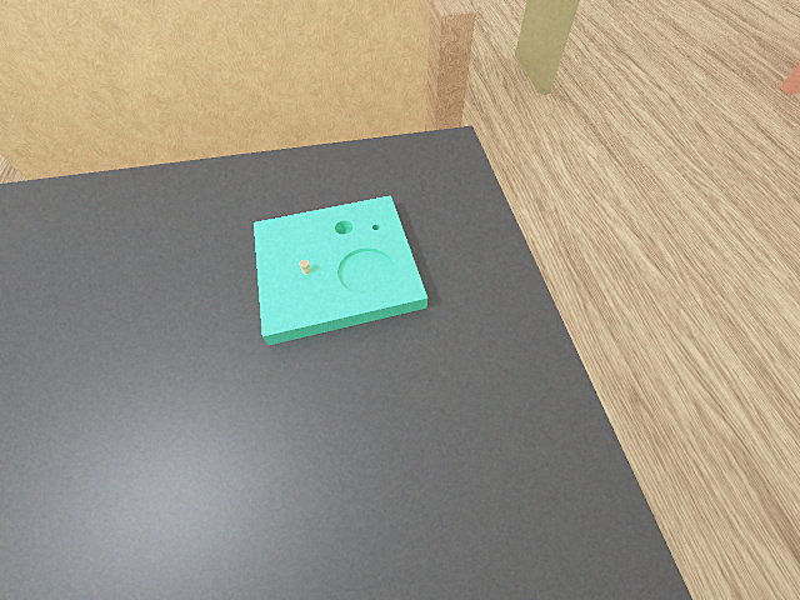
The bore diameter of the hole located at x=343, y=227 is 19 mm.
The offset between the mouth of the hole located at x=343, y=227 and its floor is 13 mm.
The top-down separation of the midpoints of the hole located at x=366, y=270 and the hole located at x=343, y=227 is 59 mm.
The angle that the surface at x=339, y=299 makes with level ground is 0 deg.
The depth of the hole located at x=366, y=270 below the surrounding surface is 5 mm.
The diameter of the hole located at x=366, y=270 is 53 mm.
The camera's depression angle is 58 deg.
